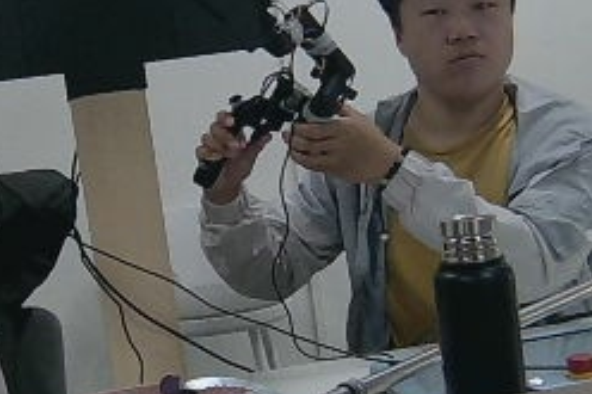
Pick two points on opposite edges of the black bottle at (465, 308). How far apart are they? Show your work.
True span: about 6.8 cm
Edges: (436, 312), (517, 303)
Apparent span = sqrt((517 - 436)^2 + (312 - 303)^2) = 81 px
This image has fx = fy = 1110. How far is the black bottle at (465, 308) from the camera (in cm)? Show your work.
Distance = focal length * true span / apparent span = 1110 * 6.8 / 81 = 93.2 cm
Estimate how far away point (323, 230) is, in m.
1.813
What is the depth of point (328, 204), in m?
1.808
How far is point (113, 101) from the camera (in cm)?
137.0
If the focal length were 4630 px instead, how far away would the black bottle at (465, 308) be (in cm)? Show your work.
Distance = focal length * true span / apparent span = 4630 * 6.8 / 81 = 388.7 cm
